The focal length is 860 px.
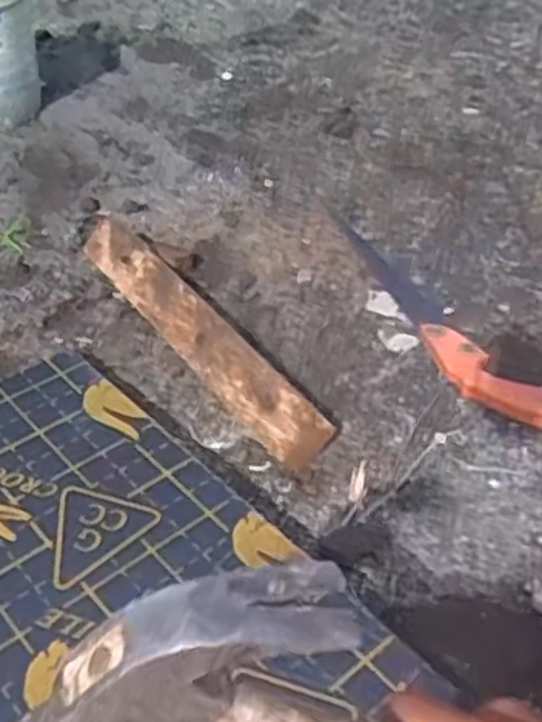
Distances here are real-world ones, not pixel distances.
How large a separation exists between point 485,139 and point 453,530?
786 millimetres

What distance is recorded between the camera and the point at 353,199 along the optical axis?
1116 mm

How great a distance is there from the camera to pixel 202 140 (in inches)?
48.25

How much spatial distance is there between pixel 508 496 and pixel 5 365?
0.478 metres

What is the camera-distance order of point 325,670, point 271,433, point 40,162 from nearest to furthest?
point 325,670 → point 271,433 → point 40,162

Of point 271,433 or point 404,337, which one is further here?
point 404,337

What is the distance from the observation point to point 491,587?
26.98 inches

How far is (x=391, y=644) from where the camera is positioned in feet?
1.902

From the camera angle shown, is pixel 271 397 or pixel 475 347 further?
pixel 475 347

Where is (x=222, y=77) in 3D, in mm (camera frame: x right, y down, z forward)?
(-79, -464, 1379)

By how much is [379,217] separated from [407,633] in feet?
1.880

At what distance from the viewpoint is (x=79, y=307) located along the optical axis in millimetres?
911

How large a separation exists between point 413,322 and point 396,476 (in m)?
0.210

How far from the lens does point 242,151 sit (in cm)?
119.8

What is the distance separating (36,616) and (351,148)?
2.759 feet

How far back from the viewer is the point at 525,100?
4.788 feet

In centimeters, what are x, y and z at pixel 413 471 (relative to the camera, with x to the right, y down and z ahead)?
(12.3, 9.5, 76.6)

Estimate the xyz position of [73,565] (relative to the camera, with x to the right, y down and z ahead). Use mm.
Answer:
(-141, 146, 620)

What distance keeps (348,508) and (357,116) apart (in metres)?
0.754

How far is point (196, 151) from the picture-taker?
1199mm

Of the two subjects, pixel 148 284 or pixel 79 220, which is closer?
pixel 148 284

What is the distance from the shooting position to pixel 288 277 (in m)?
0.966

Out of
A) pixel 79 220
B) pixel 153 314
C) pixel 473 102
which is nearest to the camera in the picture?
pixel 153 314
